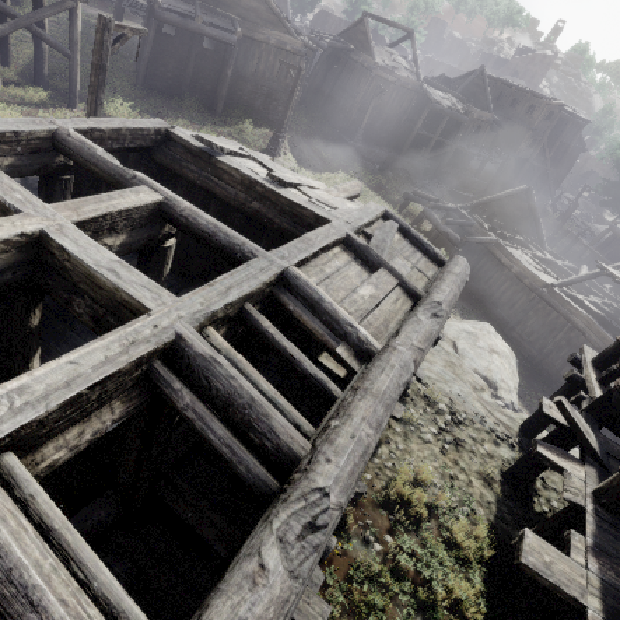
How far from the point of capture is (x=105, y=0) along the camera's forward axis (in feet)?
144

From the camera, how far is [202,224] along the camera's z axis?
6.42 meters

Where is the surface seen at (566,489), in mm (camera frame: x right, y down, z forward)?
(3707, 2571, 6865)

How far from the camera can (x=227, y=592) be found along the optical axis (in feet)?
9.78

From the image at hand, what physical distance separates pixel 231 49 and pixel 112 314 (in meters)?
25.0

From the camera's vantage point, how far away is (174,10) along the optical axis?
24.4 m

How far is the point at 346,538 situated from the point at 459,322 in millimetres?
17130

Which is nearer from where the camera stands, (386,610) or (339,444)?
(339,444)

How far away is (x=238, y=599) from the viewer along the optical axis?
9.71 feet

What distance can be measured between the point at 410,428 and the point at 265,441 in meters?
6.64

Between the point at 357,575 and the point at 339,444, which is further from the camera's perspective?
the point at 357,575

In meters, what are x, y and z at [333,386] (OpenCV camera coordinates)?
(0.28, 0.91, 5.49)

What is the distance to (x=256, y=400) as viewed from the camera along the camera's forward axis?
440 cm

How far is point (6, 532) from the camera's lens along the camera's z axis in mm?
2693

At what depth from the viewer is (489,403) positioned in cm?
1256

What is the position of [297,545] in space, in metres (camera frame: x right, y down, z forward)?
(-0.10, 1.75, 3.48)

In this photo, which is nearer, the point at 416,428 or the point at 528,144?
the point at 416,428

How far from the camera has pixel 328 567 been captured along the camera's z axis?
280 inches

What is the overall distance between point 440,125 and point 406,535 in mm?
37646

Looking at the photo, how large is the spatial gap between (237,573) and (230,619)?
0.97 ft

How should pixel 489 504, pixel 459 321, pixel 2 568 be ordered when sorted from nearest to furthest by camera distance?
pixel 2 568 → pixel 489 504 → pixel 459 321

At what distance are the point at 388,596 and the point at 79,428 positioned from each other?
18.2 feet

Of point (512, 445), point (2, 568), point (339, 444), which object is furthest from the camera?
point (512, 445)
